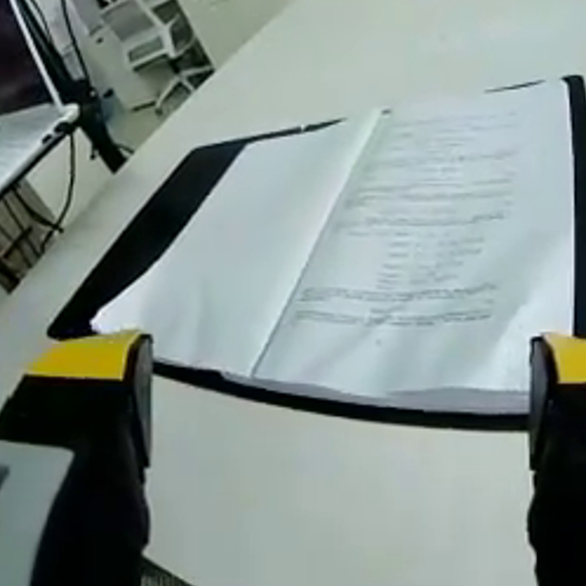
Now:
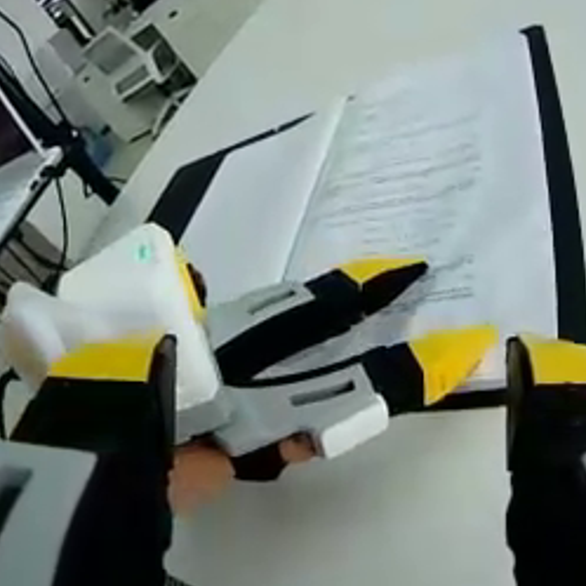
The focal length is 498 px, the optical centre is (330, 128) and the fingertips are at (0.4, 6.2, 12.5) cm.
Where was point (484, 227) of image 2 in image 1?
[509, 258]
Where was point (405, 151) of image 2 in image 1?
[438, 175]
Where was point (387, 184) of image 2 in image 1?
[416, 203]
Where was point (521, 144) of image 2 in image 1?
[553, 187]
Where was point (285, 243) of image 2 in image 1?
[306, 243]
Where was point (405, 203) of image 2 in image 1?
[433, 224]
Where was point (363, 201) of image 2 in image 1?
[391, 215]
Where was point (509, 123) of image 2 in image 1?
[544, 165]
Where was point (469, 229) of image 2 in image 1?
[494, 258]
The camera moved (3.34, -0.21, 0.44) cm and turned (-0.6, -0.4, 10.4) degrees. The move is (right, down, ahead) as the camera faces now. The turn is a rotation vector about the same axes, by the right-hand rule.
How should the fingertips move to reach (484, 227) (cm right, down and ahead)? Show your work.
Match in image 1: (509, 258)
Lens distortion: too large to triangulate
Depth ≈ 26.7 cm
Right of the camera ≈ 8.7 cm
Down from the camera ≈ 5.6 cm
From the fingertips = (right, down, depth) - fingertips = (8.7, 5.6, 26.7) - (0.4, 6.2, 12.5) = (8.3, -0.6, 14.2) cm
Between the fingers? no
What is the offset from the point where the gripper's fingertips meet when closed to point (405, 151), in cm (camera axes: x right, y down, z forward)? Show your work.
Match in image 1: (438, 175)
Lens distortion: small
Corrected for the turn = (438, 175) rotated by (0.6, 0.4, -10.4) degrees = (448, 149)
Shift in x = 448 - 405 = 43 px
Pixels from centre = 448 - 330 = 118 px
Depth = (focal length * move right - pixels from centre * move ahead) / shift = (498 * 3.34 - 118 * 0.44) / 43 = (1663.32 - 51.92) / 43 = 1611.4 / 43 = 37.5 cm
Right of the camera = (x - centre x) * depth / focal length = (405 - 330) * 37.5 / 498 = 5.6 cm
Down from the camera = (y - centre y) * depth / focal length = (151 - 128) * 37.5 / 498 = 1.7 cm
From the fingertips = (right, down, depth) - fingertips = (5.6, 1.7, 37.5) - (0.4, 6.2, 12.5) = (5.2, -4.5, 25.0) cm
Between the fingers? no
